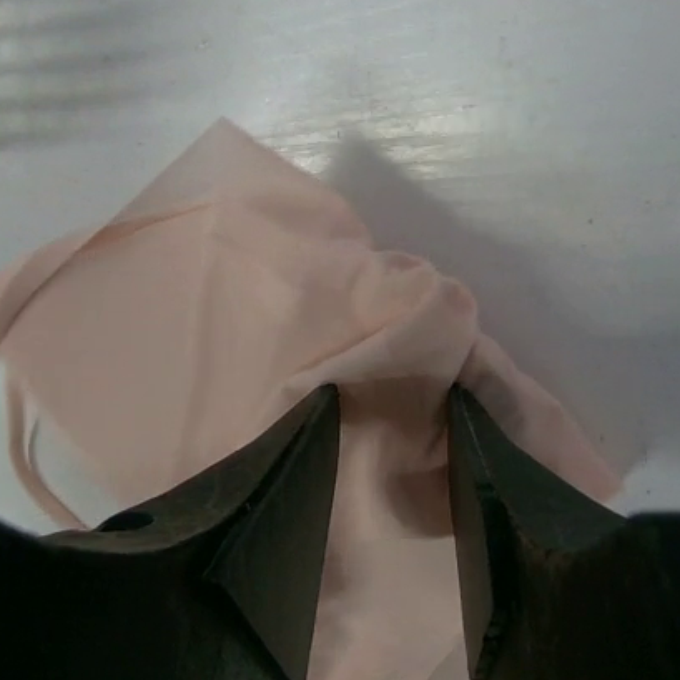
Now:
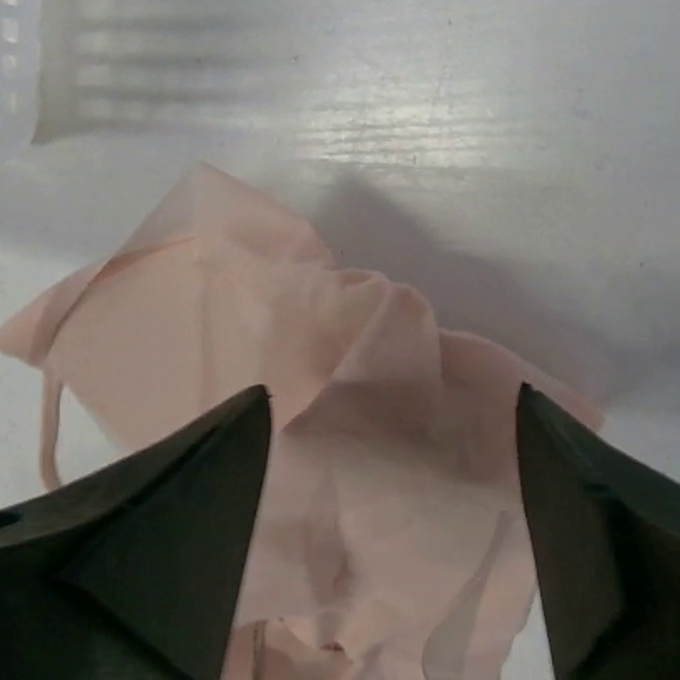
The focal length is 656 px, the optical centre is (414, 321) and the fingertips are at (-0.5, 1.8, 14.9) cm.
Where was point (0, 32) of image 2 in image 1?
out of view
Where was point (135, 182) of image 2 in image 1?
[58, 194]
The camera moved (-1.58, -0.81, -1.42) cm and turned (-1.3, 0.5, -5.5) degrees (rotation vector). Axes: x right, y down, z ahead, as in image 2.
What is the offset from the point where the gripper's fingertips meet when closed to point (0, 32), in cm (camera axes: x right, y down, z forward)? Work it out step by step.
Match in image 1: out of view, so can't triangulate
Estimated depth ≈ 18.3 cm
Right of the camera ≈ -11.7 cm
Down from the camera ≈ -8.2 cm
Offset = (right, down, depth) − fingertips = (-11.7, -8.2, 18.3) − (-0.5, 1.8, 14.9) = (-11.2, -10.0, 3.4) cm
Would the fingertips close on that exact spot? no
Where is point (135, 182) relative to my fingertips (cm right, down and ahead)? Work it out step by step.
Match in image 1: (58, 194)
Lens distortion: small
Corrected for the turn = (58, 194) rotated by (1.3, -0.5, 5.5) degrees = (63, 144)
Parallax in x = 63 − 135 = -72 px
Pixels from centre = 63 − 414 = -351 px
Depth = (focal length × move right − pixels from centre × move ahead) / parallax = (656 × (-1.58) − (-351) × (-1.42)) / (-72) = (-1036.48 − 498.42) / (-72) = -1534.9 / (-72) = 21.3 cm
Right of the camera = (x − centre x) × depth / focal length = (135 − 414) × 21.3 / 656 = -9.1 cm
Down from the camera = (y − centre y) × depth / focal length = (182 − 321) × 21.3 / 656 = -4.5 cm
Offset = (right, down, depth) − fingertips = (-9.1, -4.5, 21.3) − (-0.5, 1.8, 14.9) = (-8.6, -6.3, 6.4) cm
Would the fingertips close on that exact spot? no
